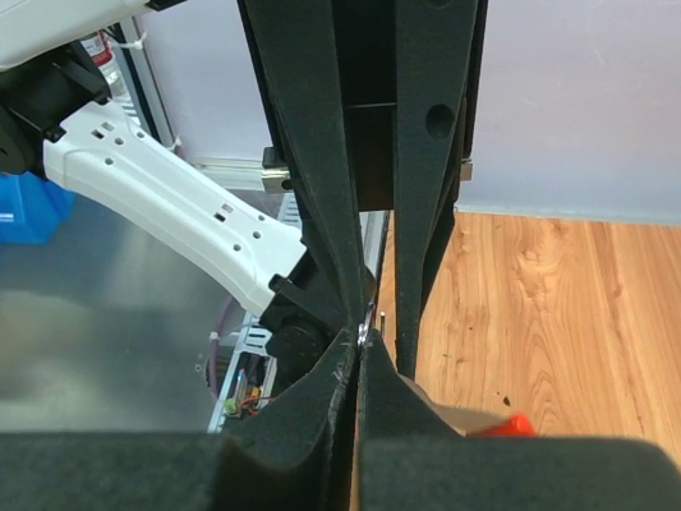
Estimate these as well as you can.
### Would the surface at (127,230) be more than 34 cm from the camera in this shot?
Yes

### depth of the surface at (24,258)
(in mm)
Depth: 655 mm.

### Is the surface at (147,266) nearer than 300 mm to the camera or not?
No

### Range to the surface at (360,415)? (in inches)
Close to 3.3 in.

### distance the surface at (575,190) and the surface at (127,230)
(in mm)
It comes to 559 mm.

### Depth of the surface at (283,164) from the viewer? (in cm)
Looks like 20.7 cm.

